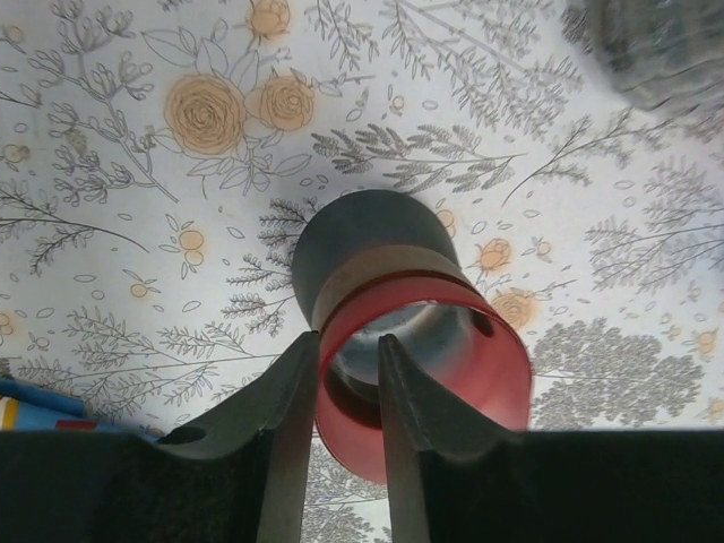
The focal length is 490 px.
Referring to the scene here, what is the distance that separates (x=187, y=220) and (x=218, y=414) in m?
0.194

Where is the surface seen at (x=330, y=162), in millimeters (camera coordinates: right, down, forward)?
(-16, -57, 255)

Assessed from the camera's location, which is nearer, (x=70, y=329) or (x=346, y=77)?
(x=346, y=77)

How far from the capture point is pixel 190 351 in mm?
283

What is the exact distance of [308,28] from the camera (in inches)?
9.16

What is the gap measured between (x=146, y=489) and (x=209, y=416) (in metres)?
0.048

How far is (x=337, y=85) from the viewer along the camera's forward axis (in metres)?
0.243

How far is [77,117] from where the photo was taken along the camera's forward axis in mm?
234

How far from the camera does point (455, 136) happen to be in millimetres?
258

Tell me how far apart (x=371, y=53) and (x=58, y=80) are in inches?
5.92

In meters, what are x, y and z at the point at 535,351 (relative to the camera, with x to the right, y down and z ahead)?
(0.110, 0.051, 0.310)

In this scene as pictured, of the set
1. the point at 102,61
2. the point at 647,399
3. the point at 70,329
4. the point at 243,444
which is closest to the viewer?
the point at 243,444

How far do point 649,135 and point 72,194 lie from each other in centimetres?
31.0

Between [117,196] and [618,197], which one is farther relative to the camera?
[618,197]

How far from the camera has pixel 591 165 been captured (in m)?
0.271

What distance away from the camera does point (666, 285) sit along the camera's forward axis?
0.997 ft

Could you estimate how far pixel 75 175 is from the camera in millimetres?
243
